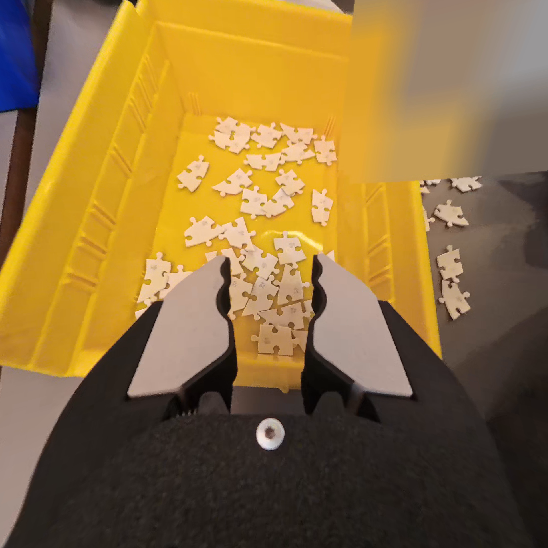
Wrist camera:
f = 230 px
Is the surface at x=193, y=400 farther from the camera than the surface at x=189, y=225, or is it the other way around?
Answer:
surface at x=189, y=225
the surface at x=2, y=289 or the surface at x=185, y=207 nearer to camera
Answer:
surface at x=2, y=289
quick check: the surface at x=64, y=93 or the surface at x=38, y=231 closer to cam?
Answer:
surface at x=38, y=231
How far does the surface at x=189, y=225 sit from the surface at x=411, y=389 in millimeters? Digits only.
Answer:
220
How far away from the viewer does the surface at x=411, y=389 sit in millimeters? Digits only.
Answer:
61
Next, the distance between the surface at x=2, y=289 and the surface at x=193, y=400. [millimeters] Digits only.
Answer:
111
